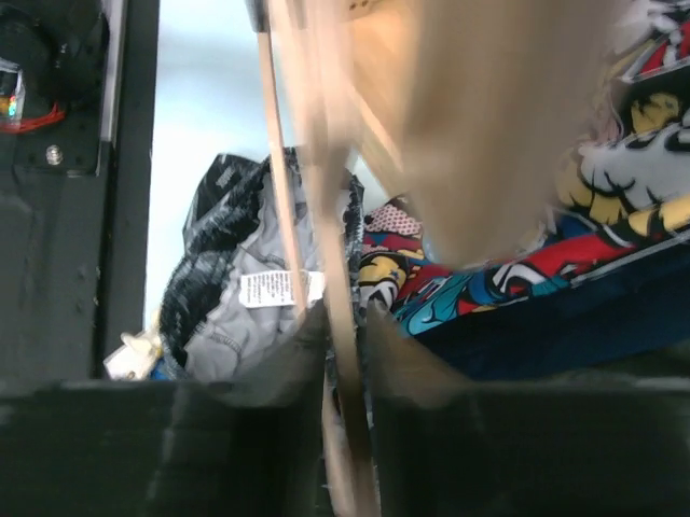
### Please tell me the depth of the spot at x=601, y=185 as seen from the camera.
23.7 cm

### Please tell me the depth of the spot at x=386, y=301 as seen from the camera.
35.8 cm

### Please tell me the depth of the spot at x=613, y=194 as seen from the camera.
23.1 cm

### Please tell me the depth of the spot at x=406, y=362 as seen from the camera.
8.9 cm

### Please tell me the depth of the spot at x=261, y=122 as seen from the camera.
49.9 cm

